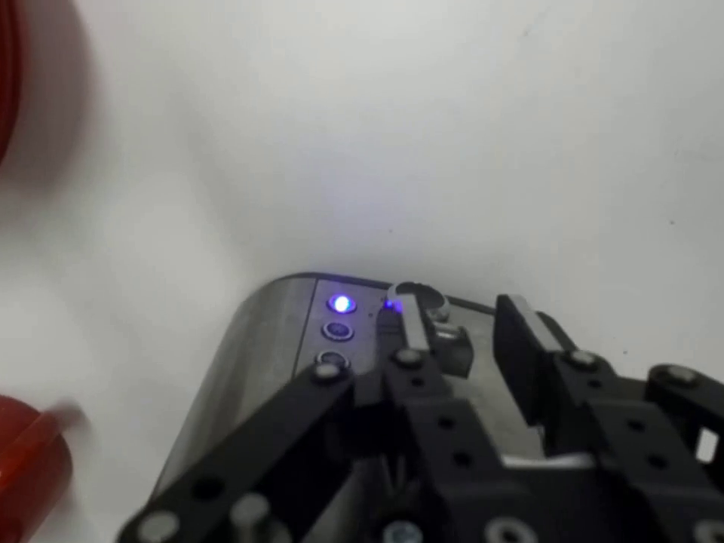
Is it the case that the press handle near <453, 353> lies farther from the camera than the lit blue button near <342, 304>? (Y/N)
N

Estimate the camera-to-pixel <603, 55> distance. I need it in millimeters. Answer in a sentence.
Pixel <603, 55> has a depth from the camera of 211 millimetres.

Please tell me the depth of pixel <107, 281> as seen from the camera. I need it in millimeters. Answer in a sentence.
Pixel <107, 281> is at a depth of 258 millimetres.

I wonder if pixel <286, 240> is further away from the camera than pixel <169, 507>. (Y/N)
Y

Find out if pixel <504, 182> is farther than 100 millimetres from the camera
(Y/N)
Y

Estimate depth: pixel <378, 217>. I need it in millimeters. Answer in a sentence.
The estimated depth of pixel <378, 217> from the camera is 239 millimetres.

